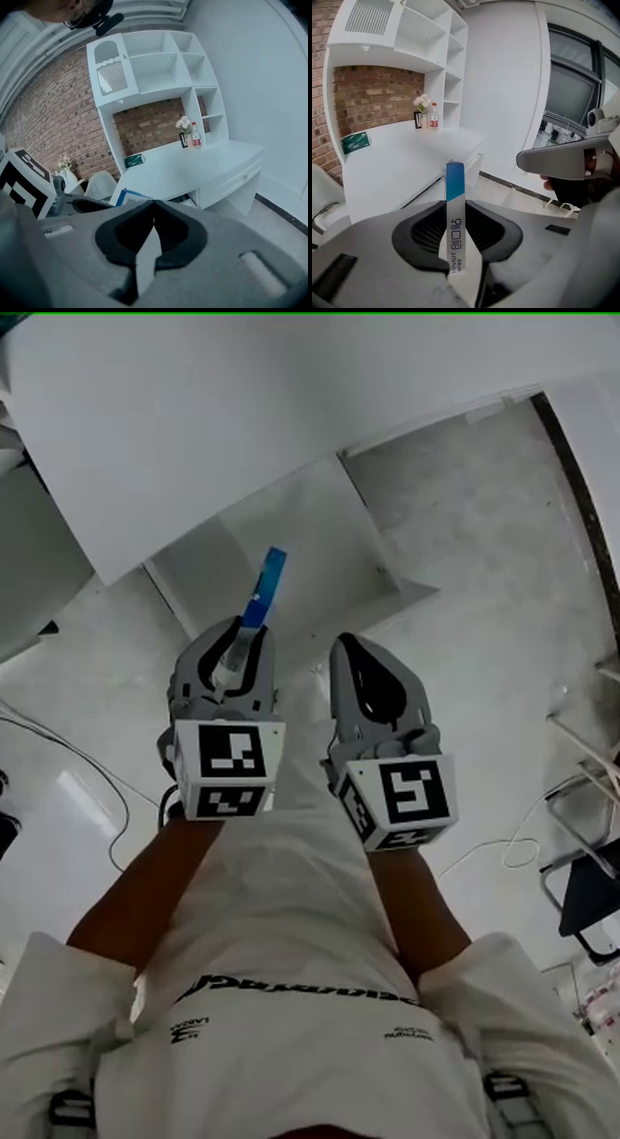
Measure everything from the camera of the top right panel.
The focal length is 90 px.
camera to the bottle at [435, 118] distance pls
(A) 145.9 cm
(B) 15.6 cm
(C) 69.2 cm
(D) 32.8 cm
C
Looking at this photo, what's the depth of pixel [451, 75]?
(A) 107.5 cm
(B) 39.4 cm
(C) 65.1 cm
C
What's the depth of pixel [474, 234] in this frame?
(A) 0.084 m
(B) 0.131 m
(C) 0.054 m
A
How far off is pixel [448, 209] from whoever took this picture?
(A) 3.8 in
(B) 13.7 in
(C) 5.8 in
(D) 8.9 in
A
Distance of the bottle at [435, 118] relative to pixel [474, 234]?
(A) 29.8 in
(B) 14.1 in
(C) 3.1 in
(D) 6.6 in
A
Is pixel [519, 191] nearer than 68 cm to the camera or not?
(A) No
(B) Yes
A
